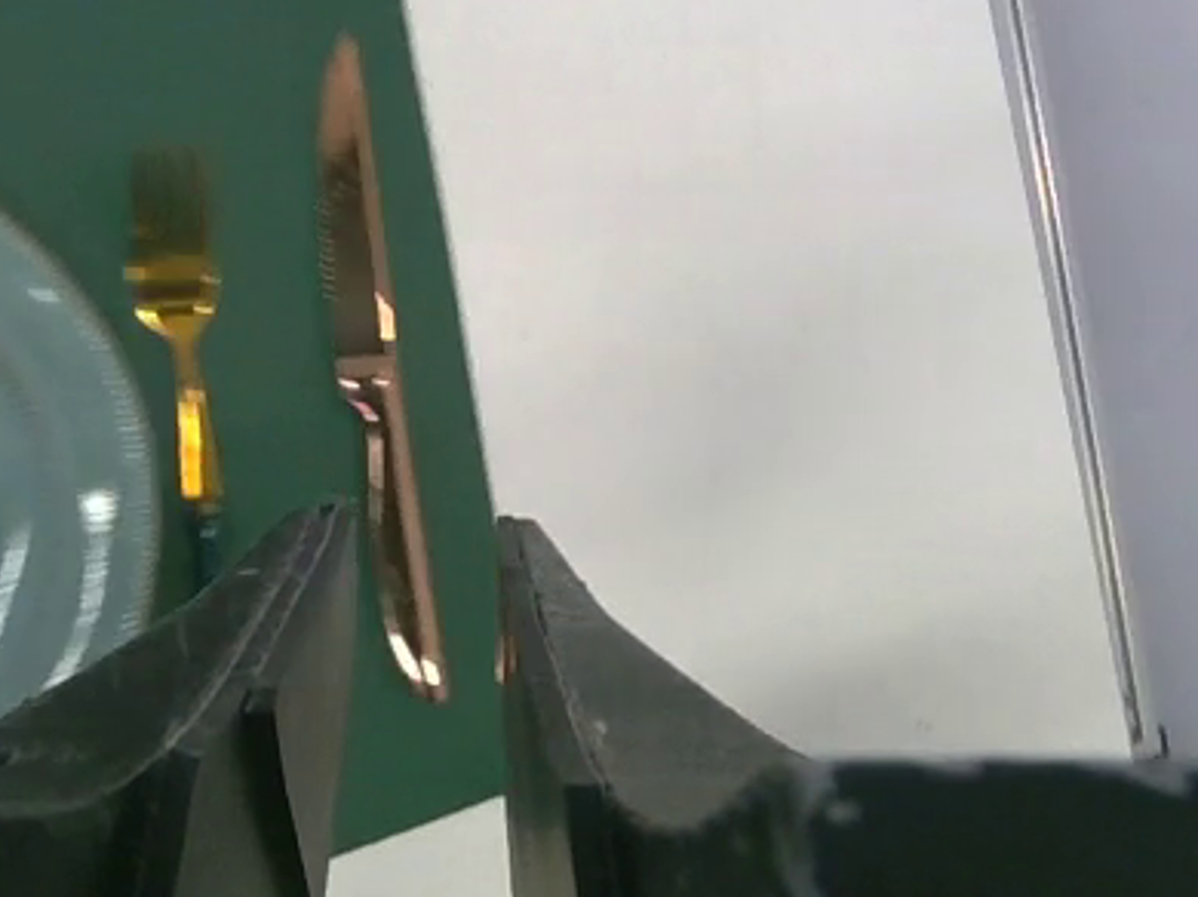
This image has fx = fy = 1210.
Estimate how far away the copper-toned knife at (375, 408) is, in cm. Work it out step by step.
Physical size ≈ 20.1 cm
Opposite edges: (327, 68), (414, 685)
Size in the image = √((414 − 327)² + (685 − 68)²) = 623 px
Distance from the camera = focal length × physical size / size in the image = 1210 × 20.1 / 623 = 39.0 cm
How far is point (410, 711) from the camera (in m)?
0.39
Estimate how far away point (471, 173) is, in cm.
40.9
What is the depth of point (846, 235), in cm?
48.0
